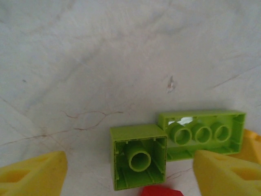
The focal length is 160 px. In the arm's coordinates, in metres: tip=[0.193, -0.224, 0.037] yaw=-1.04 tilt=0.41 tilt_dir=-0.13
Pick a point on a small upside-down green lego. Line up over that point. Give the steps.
Small upside-down green lego: pixel (138, 161)
Going straight down, the gripper lands at: (129, 159)
Gap right in the image: about 0.007 m
Gap up in the image: about -0.004 m
Image right, in the arm's axes = (cos(yaw), sin(yaw)) = (cos(-1.04), sin(-1.04)) = (0.506, -0.862)
Image up, in the arm's axes = (-sin(yaw), cos(yaw)) = (0.862, 0.506)
Move = gap right * image right + gap up * image up = 0.007 * (0.506, -0.862) + (-0.004) * (0.862, 0.506) = (0.000, -0.008) m
Goal = tip + move = (0.193, -0.224) + (0.000, -0.008) = (0.193, -0.232) m
Distance to move = sqrt(0.000^2 + (-0.008)^2) = 0.008 m
Lined up already (within 0.02 m)? 0.008 < 0.02, so yes
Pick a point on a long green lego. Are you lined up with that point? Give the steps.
Long green lego: pixel (204, 135)
Going straight down, the gripper lands at: (129, 159)
Gap right in the image: about 0.058 m
Gap up in the image: about 0.006 m
Image right, in the arm's axes = (cos(yaw), sin(yaw)) = (cos(-1.04), sin(-1.04)) = (0.506, -0.862)
Image up, in the arm's axes = (-sin(yaw), cos(yaw)) = (0.862, 0.506)
Move = gap right * image right + gap up * image up = 0.058 * (0.506, -0.862) + 0.006 * (0.862, 0.506) = (0.035, -0.047) m
Goal = tip + move = (0.193, -0.224) + (0.035, -0.047) = (0.228, -0.271) m
Distance to move = sqrt(0.035^2 + (-0.047)^2) = 0.059 m
Lined up (within 0.02 m)? 0.059 >= 0.02, so no
